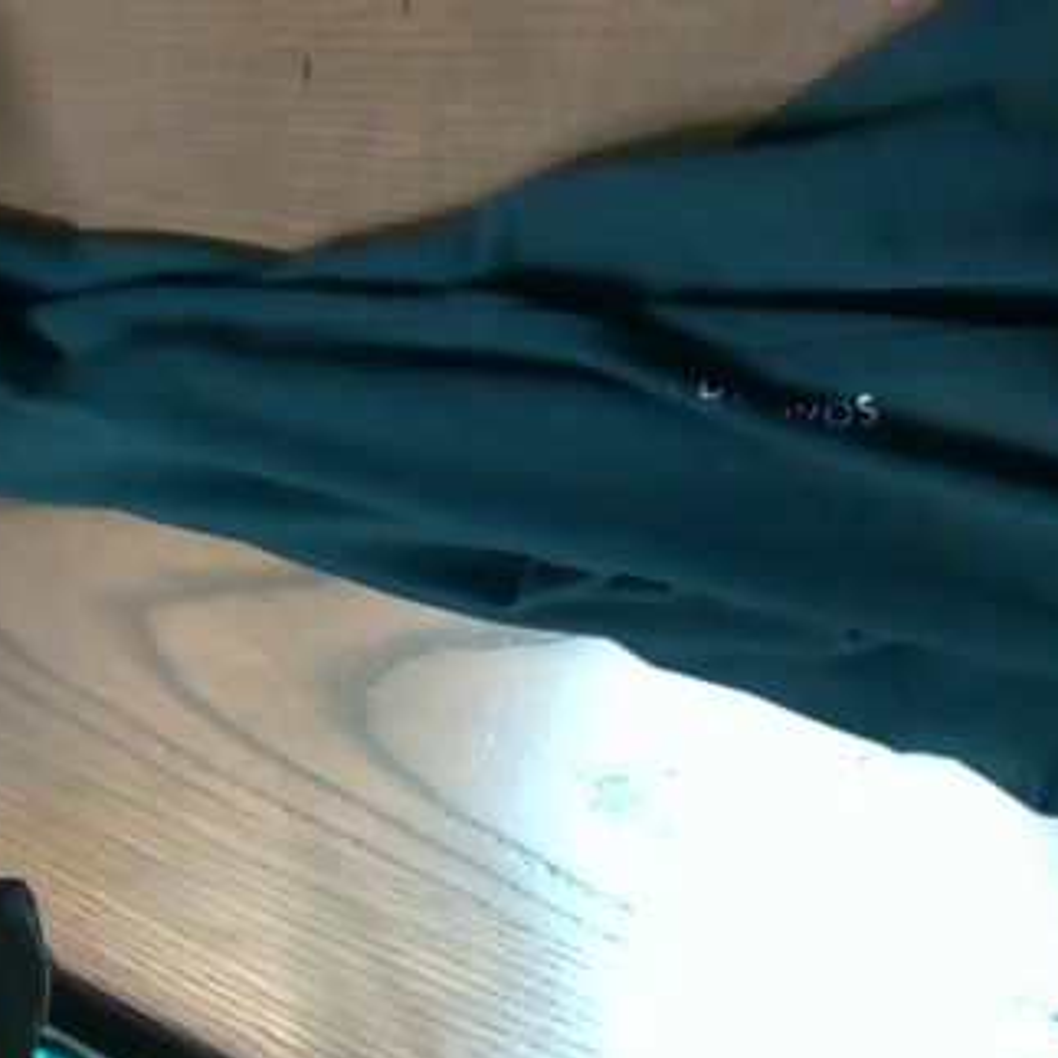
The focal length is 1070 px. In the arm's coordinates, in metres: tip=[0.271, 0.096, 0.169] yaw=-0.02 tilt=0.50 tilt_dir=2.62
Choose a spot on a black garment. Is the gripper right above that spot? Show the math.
Black garment: at (981, 407)
Where the gripper would land: (882, 617)
Gap right in the image ≈ 0.017 m
Gap up in the image ≈ 0.046 m
Image right, in the arm's axes = (cos(yaw), sin(yaw)) = (cos(-0.02), sin(-0.02)) = (1.000, -0.020)
Image up, in the arm's axes = (-sin(yaw), cos(yaw)) = (0.020, 1.000)
Move = gap right * image right + gap up * image up = 0.017 * (1.000, -0.020) + 0.046 * (0.020, 1.000) = (0.018, 0.046) m
Target = tip + move = (0.271, 0.096) + (0.018, 0.046) = (0.289, 0.142) m
Distance to move = sqrt(0.018^2 + 0.046^2) = 0.049 m
Lined up (within 0.02 m)? 0.049 >= 0.02, so no
